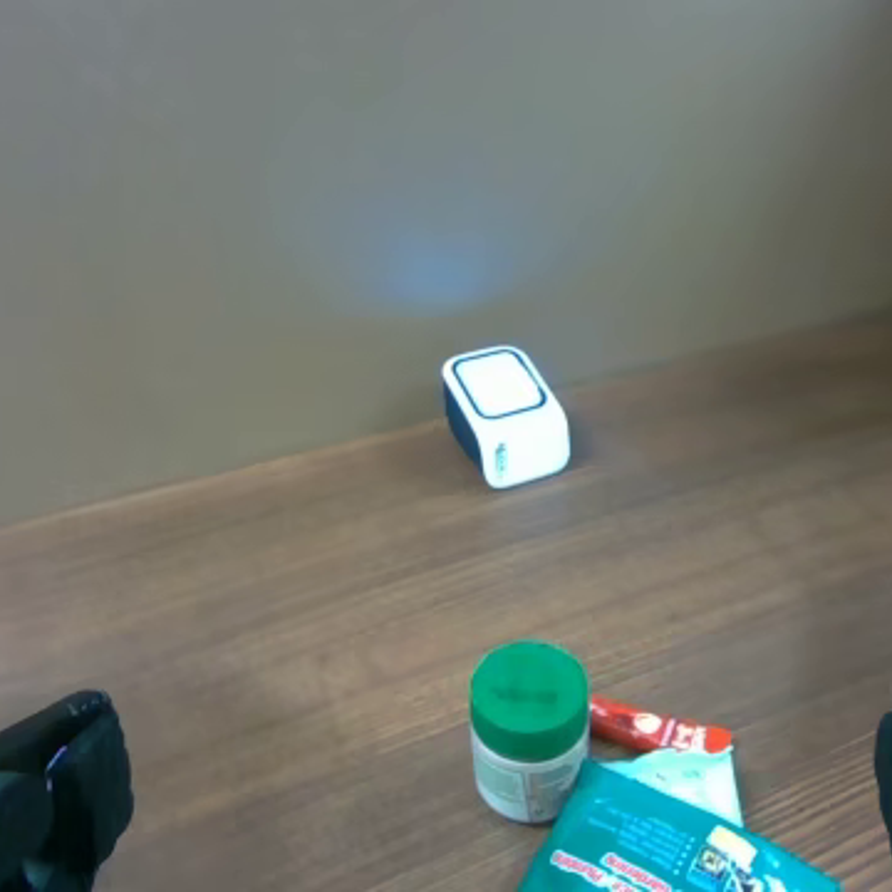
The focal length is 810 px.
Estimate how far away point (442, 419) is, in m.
0.853
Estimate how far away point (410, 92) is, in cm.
68.9
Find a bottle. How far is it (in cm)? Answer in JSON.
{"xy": [526, 685], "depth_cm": 43.5}
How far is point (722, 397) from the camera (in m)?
0.872
